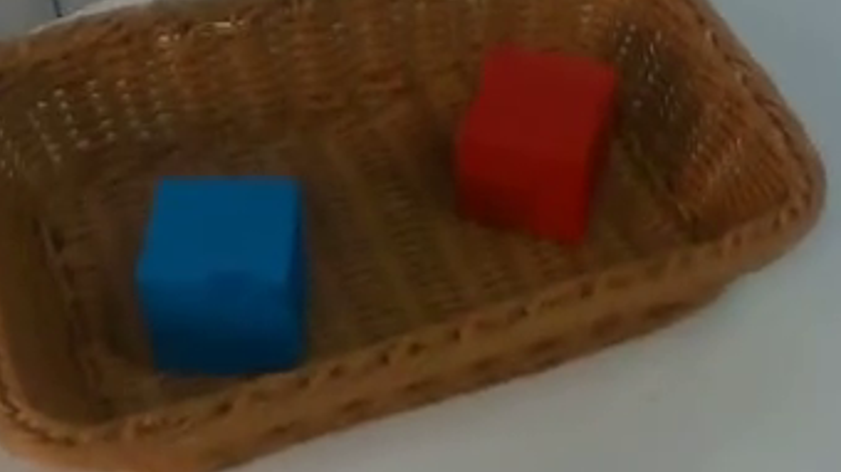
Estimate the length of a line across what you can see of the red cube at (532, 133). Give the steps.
True span ≈ 6.8 cm
Opposite edges: (510, 229), (553, 51)
Span in pixels = √((553 - 510)² + (229 - 51)²) = 183 px
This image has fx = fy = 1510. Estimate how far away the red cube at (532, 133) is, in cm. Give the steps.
Distance = focal length · true span / span in pixels = 1510 · 6.8 / 183 = 56.1 cm
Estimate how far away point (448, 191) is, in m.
0.593
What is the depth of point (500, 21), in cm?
62.3
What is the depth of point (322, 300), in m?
0.558
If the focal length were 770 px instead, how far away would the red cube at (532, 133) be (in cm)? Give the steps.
Distance = focal length · true span / span in pixels = 770 · 6.8 / 183 = 28.6 cm
